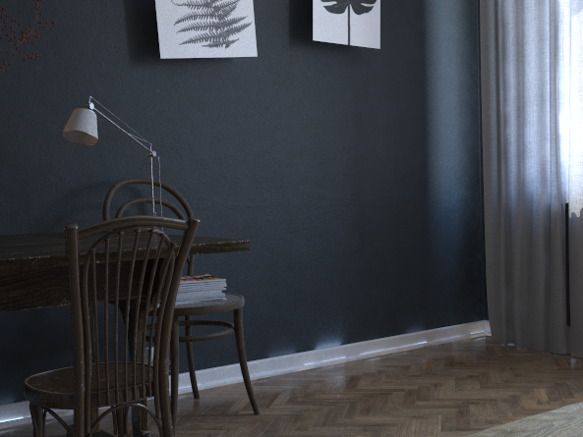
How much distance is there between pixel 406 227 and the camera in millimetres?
4487

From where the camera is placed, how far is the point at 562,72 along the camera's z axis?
4139 mm

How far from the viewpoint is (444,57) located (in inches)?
182

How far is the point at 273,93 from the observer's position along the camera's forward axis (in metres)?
4.01

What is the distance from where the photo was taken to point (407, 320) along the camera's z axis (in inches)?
177

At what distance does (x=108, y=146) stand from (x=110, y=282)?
118 centimetres

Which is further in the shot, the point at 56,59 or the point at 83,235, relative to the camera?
the point at 56,59

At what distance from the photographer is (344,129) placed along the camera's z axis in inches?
167

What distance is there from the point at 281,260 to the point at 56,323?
3.54ft

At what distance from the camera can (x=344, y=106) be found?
4.24 metres

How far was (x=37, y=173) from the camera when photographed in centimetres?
341

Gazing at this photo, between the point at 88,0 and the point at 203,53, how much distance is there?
494mm

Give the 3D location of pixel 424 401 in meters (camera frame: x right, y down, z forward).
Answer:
(0.53, 0.73, 3.41)

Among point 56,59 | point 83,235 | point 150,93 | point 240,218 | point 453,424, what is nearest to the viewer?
point 83,235

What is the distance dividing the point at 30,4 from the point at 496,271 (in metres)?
2.57

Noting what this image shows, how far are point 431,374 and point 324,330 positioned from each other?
23.2 inches

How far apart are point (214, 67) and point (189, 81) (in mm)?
144

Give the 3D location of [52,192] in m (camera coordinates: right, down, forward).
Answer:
(-0.92, -0.10, 3.44)

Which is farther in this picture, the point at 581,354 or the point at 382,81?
the point at 382,81

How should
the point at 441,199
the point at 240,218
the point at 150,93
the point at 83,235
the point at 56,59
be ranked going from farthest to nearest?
the point at 441,199
the point at 240,218
the point at 150,93
the point at 56,59
the point at 83,235

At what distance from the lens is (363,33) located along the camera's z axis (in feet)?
13.7

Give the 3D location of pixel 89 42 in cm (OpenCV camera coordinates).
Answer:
(-79, -69, 352)
